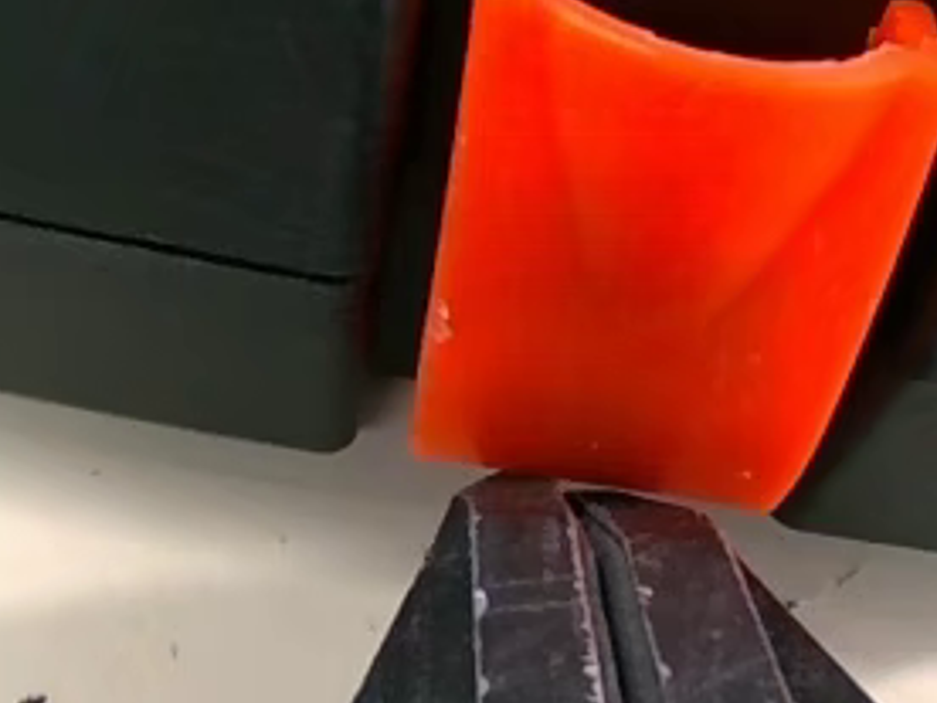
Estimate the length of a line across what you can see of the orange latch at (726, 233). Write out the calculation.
True span ≈ 2.6 cm
Opposite edges: (446, 187), (895, 261)
Span in pixels = √((895 − 446)² + (261 − 187)²) = 455 px
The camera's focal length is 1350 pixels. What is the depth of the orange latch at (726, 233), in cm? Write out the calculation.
Distance = focal length × true span ÷ span in pixels = 1350 × 2.6 ÷ 455 = 7.7 cm
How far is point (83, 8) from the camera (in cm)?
7.5
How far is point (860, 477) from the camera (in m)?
0.100
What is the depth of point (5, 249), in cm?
9.1
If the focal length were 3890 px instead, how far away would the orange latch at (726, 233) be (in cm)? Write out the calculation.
Distance = focal length × true span ÷ span in pixels = 3890 × 2.6 ÷ 455 = 22.2 cm
